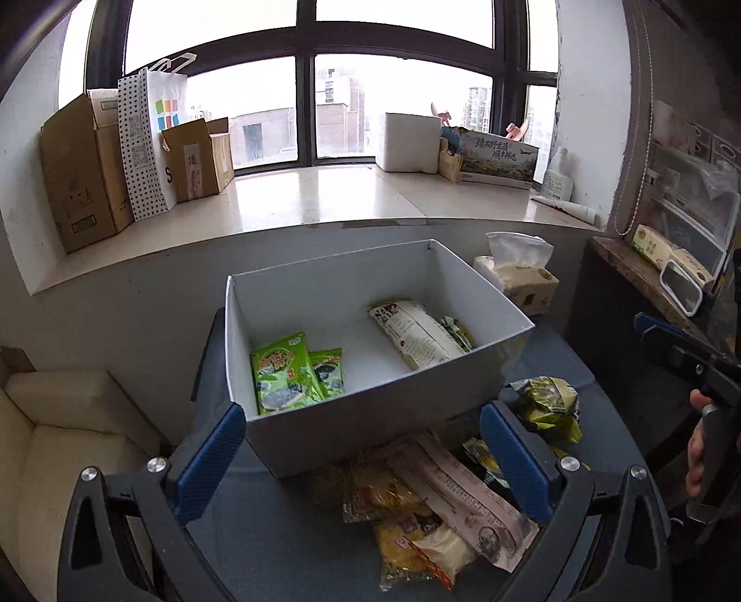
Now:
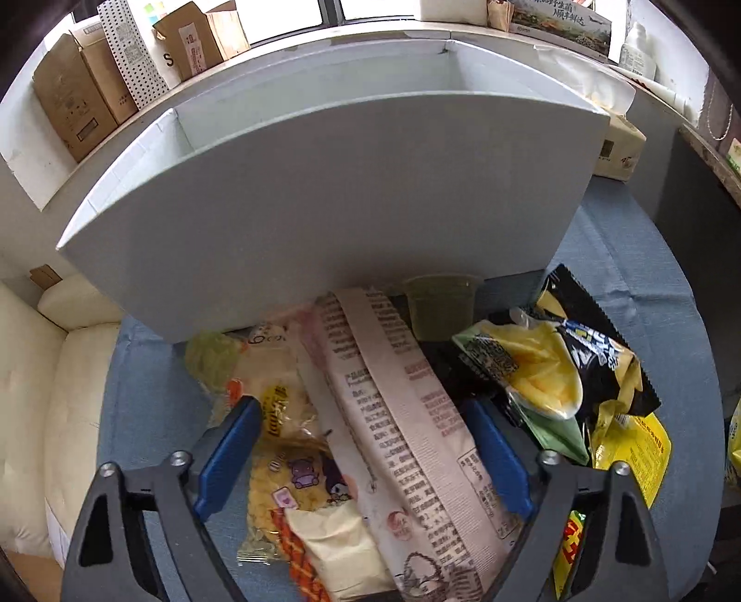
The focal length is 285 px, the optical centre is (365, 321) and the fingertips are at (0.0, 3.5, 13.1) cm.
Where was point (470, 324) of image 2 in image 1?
[466, 439]
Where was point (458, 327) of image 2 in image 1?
[460, 441]
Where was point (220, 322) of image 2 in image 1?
[321, 459]
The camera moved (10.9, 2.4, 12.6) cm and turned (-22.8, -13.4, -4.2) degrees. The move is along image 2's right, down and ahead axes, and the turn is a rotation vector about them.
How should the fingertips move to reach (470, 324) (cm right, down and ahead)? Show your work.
In image 1: (466, 439)
Lens distortion: too large to triangulate
Depth ≈ 14.4 cm
Right of the camera ≈ 5.5 cm
Down from the camera ≈ 0.2 cm
From the fingertips = (right, down, depth) - fingertips = (5.5, 0.2, 14.4) - (0.0, 3.5, 13.1) = (5.5, -3.3, 1.3) cm
Between the fingers? no
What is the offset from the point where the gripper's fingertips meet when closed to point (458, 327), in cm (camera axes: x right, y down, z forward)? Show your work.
In image 1: (460, 441)
Lens distortion: too large to triangulate
Depth ≈ 14.3 cm
Right of the camera = (x - centre x) * depth / focal length = (458 - 365) * 14.3 / 285 = 4.7 cm
Down from the camera = (y - centre y) * depth / focal length = (327 - 321) * 14.3 / 285 = 0.3 cm
From the fingertips = (right, down, depth) - fingertips = (4.7, 0.3, 14.3) - (0.0, 3.5, 13.1) = (4.7, -3.2, 1.2) cm
Between the fingers? no
